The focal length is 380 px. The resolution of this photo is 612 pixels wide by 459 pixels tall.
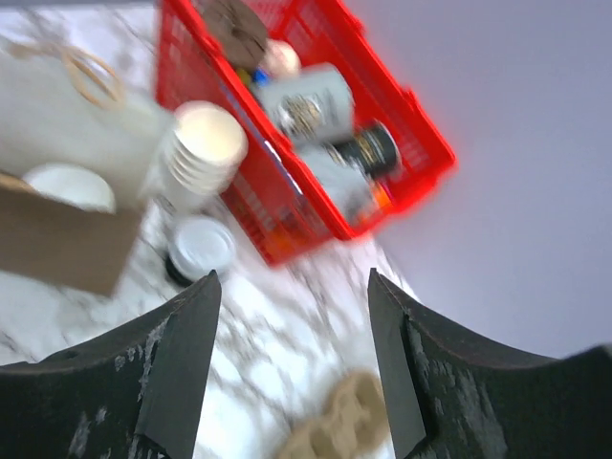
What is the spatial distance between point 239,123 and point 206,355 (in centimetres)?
42.4

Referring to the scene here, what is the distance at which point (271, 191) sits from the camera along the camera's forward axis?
1.757 ft

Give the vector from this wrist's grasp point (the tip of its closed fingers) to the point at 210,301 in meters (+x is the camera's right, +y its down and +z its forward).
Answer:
(-0.028, 0.005, -0.017)

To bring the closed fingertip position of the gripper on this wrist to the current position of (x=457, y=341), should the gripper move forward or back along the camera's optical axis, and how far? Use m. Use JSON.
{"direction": "back", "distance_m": 0.070}

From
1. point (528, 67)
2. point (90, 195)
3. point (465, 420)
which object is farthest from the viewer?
point (528, 67)

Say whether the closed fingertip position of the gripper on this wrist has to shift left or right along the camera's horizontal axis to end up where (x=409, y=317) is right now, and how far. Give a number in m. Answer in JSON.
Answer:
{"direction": "right", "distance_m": 0.032}

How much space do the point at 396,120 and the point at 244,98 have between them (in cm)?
32.7

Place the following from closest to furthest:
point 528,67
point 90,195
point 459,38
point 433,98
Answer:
1. point 90,195
2. point 528,67
3. point 459,38
4. point 433,98

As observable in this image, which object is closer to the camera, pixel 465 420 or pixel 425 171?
pixel 465 420

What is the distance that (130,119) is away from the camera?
0.36 m

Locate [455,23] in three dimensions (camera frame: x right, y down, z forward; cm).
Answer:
(22.1, -31.3, 55.8)

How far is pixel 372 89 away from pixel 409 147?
12.6 cm

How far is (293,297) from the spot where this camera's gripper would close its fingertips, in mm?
500

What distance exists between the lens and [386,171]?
2.078 ft

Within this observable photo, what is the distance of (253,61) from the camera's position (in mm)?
516

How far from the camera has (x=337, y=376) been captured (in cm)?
62.0

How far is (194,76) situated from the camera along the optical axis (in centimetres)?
53.8

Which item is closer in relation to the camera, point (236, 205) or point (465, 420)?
point (465, 420)

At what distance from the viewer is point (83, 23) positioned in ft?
2.13

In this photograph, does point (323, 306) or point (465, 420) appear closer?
point (465, 420)

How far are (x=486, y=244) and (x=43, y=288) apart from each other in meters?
0.68

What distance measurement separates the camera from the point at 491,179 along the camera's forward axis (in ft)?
2.02

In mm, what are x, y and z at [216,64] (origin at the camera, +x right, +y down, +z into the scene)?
(-114, -206, 461)

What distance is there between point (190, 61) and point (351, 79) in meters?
0.30

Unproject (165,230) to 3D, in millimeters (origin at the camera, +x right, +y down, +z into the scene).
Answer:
(-219, -1, 576)

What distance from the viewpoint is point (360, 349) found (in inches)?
24.36

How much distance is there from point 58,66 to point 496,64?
0.55m
